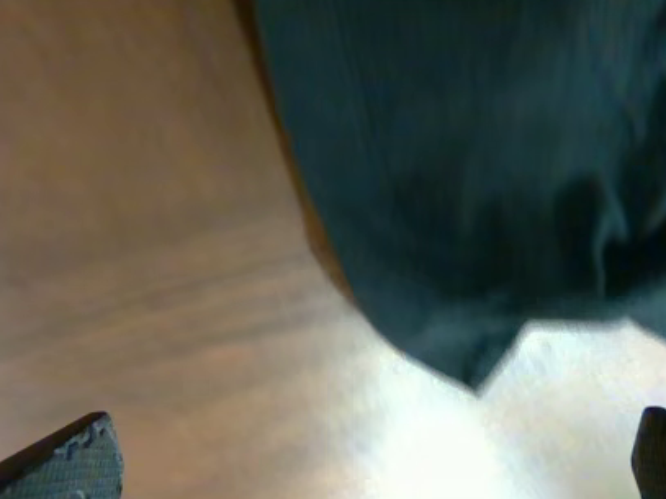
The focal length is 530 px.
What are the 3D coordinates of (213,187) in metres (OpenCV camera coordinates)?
(-0.031, -0.016, 0.142)

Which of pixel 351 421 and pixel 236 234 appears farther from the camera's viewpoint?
pixel 351 421

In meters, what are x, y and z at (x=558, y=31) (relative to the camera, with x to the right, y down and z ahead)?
(0.071, -0.069, 0.161)

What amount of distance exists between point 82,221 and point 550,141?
14.1 centimetres

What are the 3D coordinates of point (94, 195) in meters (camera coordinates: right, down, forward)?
(-0.057, -0.013, 0.132)

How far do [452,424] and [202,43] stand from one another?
0.163 metres

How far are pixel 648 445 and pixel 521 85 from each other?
0.115m

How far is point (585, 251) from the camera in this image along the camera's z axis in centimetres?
18.2

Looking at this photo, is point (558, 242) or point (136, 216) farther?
point (558, 242)

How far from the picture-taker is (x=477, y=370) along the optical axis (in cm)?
20.1

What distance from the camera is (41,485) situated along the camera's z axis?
0.077m

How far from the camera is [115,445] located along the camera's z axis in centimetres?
9.9

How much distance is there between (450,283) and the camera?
175 millimetres

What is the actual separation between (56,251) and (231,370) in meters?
0.058

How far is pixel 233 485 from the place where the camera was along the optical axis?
0.579 ft

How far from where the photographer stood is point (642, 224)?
18.4 cm

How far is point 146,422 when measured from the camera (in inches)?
6.19

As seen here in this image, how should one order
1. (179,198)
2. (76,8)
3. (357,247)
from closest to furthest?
(76,8) → (179,198) → (357,247)

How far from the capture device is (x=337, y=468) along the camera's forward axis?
0.192m

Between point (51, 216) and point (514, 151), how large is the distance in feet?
0.436

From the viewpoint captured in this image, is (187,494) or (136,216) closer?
(136,216)

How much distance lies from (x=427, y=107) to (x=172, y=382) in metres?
0.109

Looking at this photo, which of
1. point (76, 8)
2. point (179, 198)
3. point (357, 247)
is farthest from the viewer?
point (357, 247)
